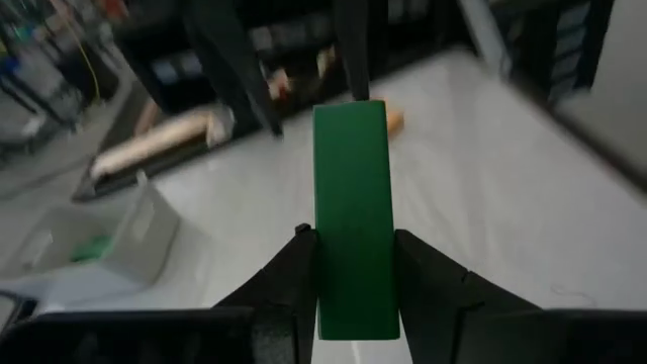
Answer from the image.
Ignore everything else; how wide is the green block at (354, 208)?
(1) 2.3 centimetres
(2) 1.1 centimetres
1
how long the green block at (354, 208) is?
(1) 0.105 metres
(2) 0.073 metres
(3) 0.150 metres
2
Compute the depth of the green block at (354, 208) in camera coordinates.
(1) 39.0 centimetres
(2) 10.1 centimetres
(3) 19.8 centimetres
2
